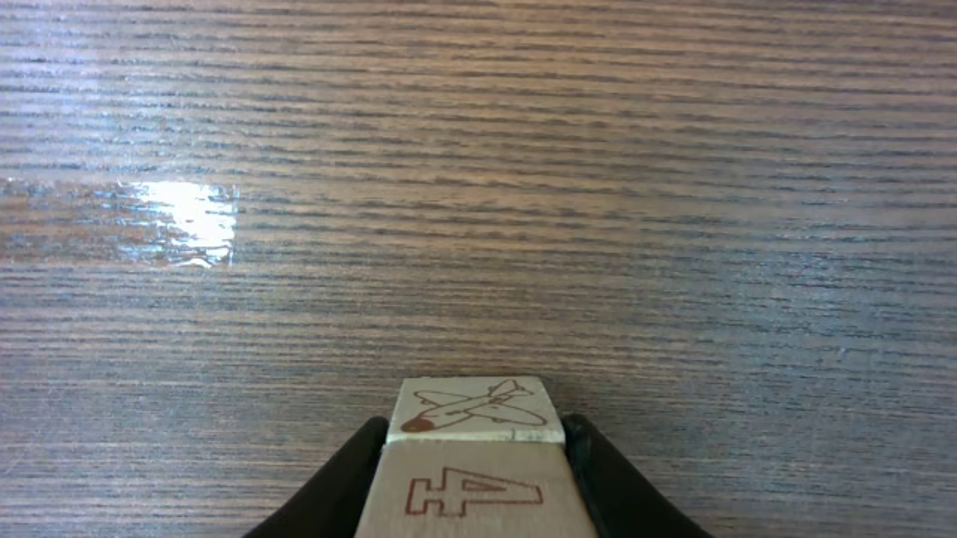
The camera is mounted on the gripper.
(1) State the distance between the gripper fingertips and the pale wooden cube near [477, 410].
Solution: 0.7 cm
